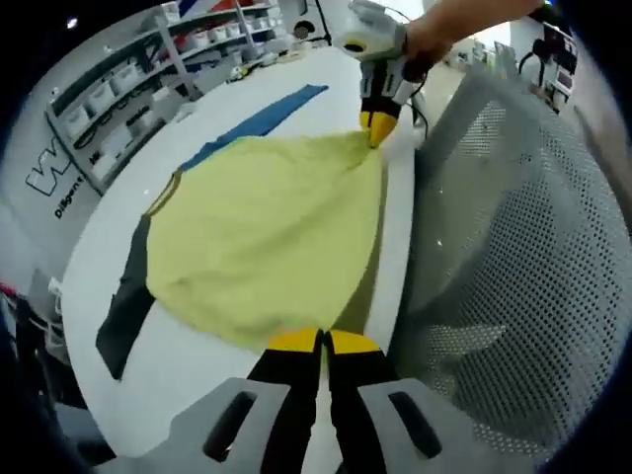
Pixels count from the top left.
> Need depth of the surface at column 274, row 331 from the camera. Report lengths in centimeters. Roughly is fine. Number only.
16
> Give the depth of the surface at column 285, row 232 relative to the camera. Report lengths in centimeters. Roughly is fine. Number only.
21
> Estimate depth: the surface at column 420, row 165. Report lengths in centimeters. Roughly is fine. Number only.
26
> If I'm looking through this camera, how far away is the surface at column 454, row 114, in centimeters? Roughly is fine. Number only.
17
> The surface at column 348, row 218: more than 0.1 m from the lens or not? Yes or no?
Yes
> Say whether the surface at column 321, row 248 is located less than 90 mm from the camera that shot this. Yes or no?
No
